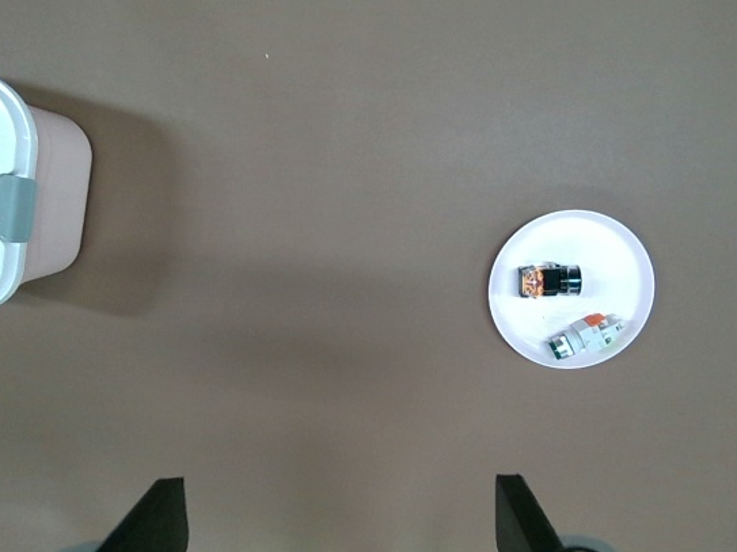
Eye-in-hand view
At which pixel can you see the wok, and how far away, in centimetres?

not visible

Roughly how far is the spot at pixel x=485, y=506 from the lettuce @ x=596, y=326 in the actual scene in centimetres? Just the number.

no lettuce in view

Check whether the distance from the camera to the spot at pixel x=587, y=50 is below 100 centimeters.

yes

